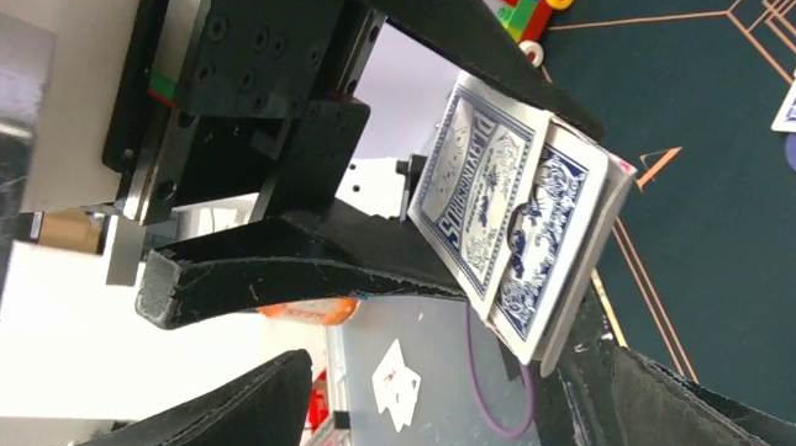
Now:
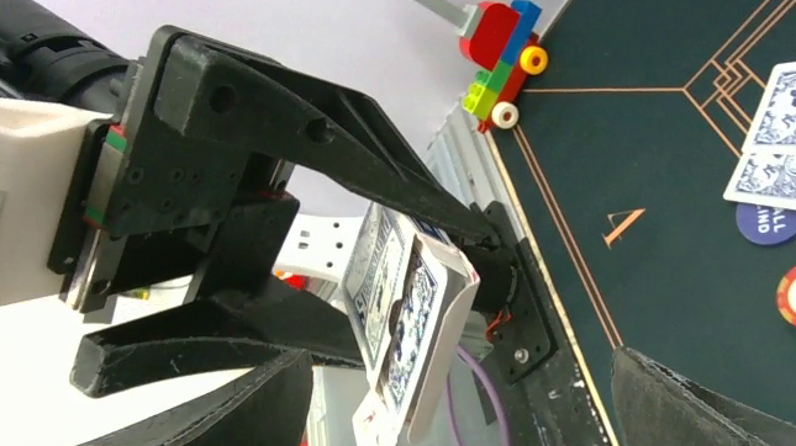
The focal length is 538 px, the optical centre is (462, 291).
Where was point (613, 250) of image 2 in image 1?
[646, 194]
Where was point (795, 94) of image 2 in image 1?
out of view
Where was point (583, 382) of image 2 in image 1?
[611, 334]
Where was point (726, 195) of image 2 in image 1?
[775, 125]
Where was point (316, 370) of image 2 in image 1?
[335, 330]
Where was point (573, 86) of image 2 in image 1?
[603, 19]
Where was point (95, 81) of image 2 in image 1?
moved
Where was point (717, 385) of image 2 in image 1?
[760, 332]
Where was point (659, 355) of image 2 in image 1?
[696, 302]
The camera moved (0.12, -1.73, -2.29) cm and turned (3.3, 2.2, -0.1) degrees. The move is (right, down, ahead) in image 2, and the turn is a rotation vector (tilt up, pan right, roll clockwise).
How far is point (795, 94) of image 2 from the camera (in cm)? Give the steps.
Same point in image 1: out of view, so can't triangulate
Depth by eye: about 34.5 cm
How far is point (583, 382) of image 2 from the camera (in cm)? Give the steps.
Same point in image 1: (611, 334)
Lens distortion: small
Corrected for the turn = (611, 334) rotated by (-3.3, -2.2, 0.1) degrees = (590, 365)
Parallax in y = 365 - 382 = -17 px
Pixels from centre = 365 - 291 = 74 px
Depth = (focal length * move down - pixels from centre * move ahead) / parallax = (538 * (-1.73) - 74 * (-2.29)) / (-17) = (-930.74 - (-169.46)) / (-17) = -761.28 / (-17) = 44.8 cm
